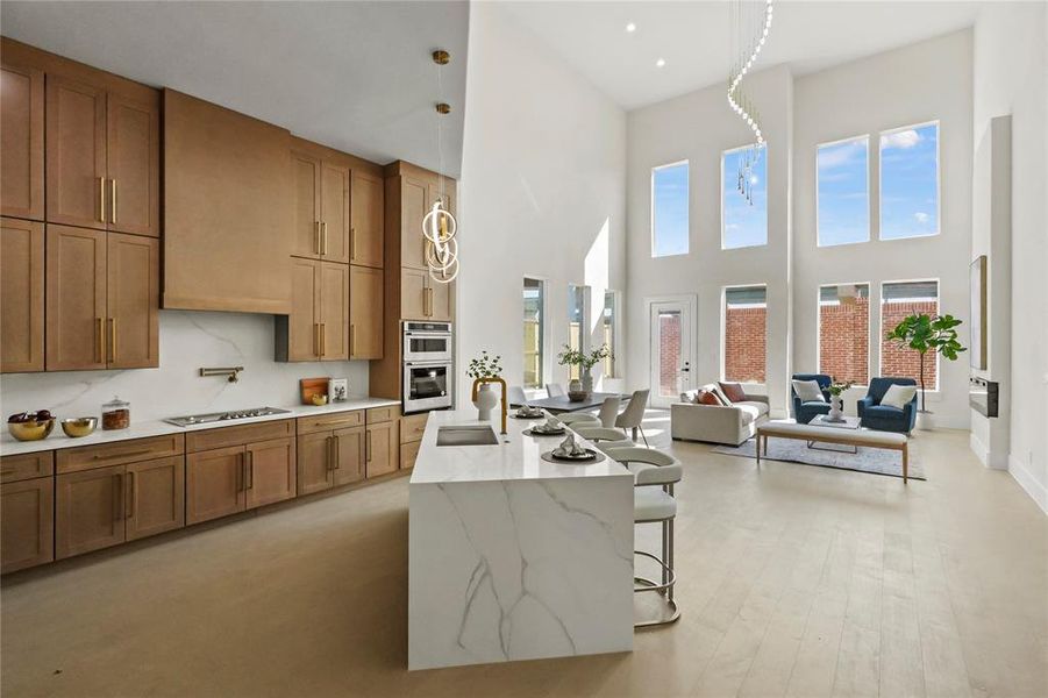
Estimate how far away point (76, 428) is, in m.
3.236
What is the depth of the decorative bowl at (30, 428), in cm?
309.8
